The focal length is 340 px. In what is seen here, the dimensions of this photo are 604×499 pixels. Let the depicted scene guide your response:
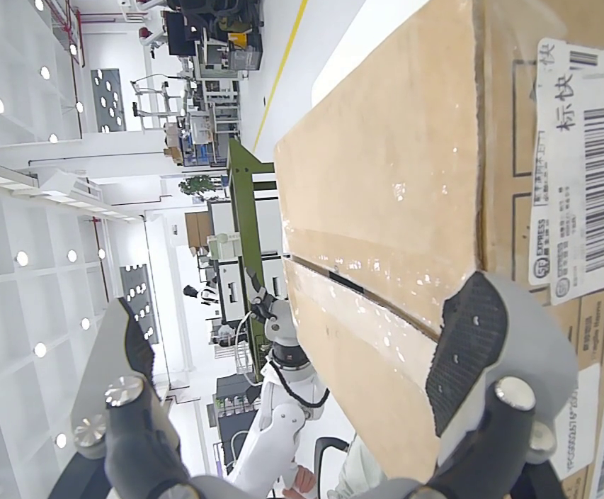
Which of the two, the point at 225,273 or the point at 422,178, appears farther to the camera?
the point at 225,273

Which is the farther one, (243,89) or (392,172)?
(243,89)

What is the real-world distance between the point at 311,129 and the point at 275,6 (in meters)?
3.564

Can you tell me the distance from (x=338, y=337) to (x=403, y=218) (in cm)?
13.1

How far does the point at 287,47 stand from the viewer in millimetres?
2895

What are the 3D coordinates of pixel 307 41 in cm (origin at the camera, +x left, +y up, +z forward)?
(-2.7, 146.2, 244.9)

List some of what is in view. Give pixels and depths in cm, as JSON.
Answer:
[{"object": "box", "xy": [428, 218], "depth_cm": 12.4}]

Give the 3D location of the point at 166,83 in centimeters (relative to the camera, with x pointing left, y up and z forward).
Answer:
(215.4, 260.7, 551.0)

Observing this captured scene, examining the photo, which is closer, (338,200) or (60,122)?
(338,200)

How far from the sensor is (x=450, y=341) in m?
0.094

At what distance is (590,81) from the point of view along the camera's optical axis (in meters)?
0.101

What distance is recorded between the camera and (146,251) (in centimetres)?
681.3

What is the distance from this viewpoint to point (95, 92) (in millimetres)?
6217

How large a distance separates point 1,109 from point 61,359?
384.4cm

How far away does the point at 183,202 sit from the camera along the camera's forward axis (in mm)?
6554

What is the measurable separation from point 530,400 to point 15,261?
650.9 centimetres

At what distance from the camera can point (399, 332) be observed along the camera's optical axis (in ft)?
0.515

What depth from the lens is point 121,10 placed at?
5.877 m
